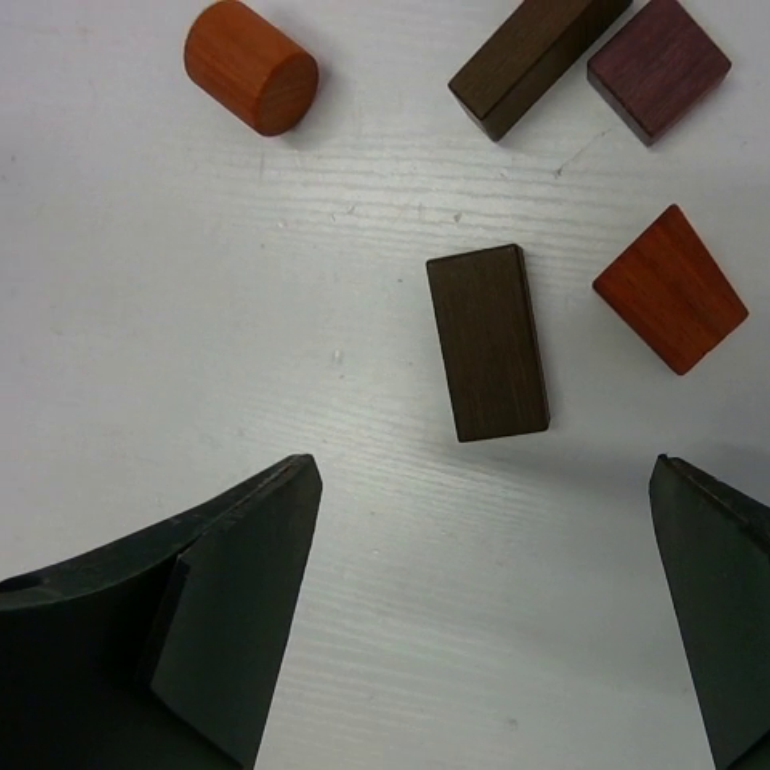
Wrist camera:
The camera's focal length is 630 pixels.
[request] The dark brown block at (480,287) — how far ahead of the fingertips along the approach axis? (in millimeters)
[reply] 67mm.
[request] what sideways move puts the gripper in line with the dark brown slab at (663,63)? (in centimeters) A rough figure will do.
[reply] 5cm to the right.
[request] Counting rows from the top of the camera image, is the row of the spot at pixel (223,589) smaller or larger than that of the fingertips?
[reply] Larger.
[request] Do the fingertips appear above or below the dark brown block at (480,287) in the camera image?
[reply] Below.
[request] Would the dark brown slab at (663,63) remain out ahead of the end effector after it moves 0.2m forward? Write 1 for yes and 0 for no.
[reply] 0
